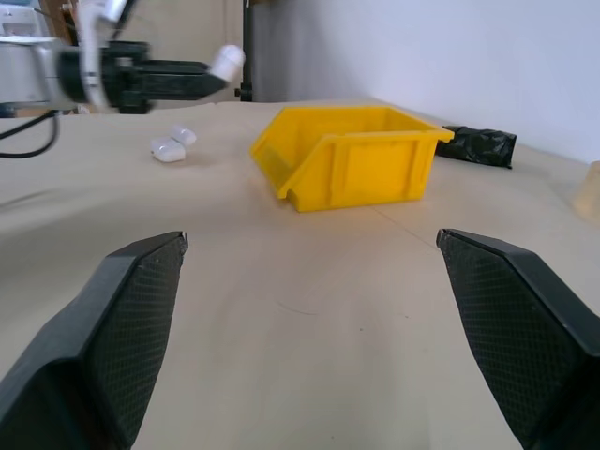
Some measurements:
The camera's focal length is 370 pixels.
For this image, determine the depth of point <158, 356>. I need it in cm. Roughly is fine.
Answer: 8 centimetres
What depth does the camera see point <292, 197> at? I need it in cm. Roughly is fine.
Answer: 36 centimetres
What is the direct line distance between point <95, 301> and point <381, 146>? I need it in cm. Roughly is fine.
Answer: 32 centimetres
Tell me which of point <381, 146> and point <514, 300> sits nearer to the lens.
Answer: Point <514, 300>
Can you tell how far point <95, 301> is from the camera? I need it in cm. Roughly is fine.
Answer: 6 centimetres
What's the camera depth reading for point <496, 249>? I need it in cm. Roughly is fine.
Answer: 8 centimetres
